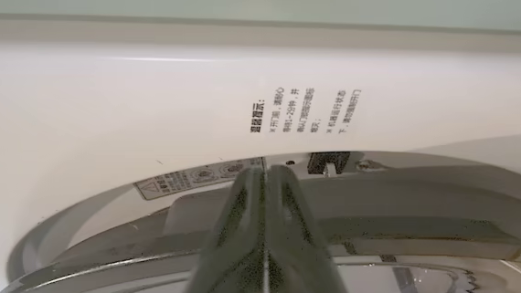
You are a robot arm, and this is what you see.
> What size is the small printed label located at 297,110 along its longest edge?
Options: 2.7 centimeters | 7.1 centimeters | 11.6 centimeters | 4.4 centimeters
4.4 centimeters
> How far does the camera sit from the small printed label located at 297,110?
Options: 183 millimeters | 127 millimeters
183 millimeters
